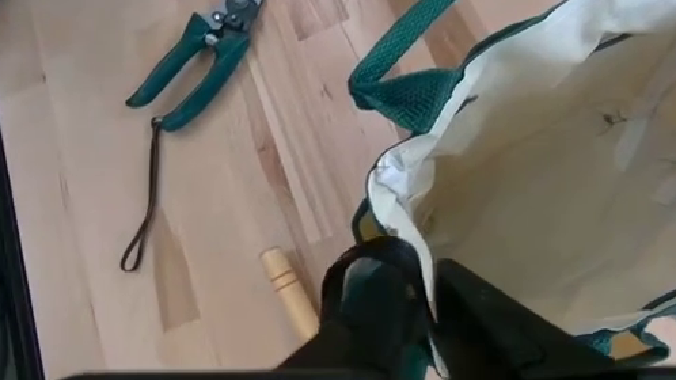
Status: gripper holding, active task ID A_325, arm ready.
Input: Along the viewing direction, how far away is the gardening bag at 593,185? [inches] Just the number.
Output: 10.5
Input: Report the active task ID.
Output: The active task ID is A_325.
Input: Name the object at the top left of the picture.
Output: A pair of pruning shears
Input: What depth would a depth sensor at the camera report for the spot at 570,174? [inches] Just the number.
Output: 10.7
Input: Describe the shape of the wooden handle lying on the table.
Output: The wooden handle is a long, rounded rod with grooves near one end.
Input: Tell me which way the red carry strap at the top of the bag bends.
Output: The strap at the top of the bag is green, not red, and it bends into a loop.
